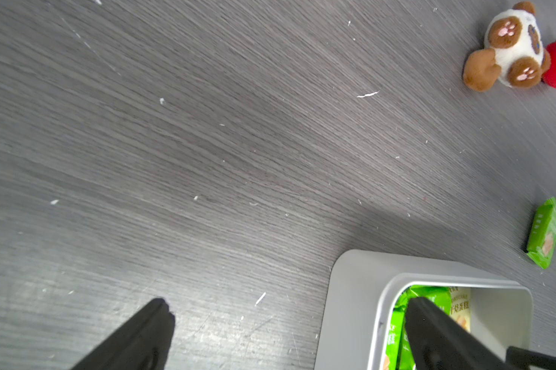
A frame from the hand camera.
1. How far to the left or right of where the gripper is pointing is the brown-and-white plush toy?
Right by 24.4 centimetres
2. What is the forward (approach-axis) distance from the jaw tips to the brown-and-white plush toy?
22.2 centimetres
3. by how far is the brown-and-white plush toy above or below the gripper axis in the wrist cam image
Up by 6.9 centimetres
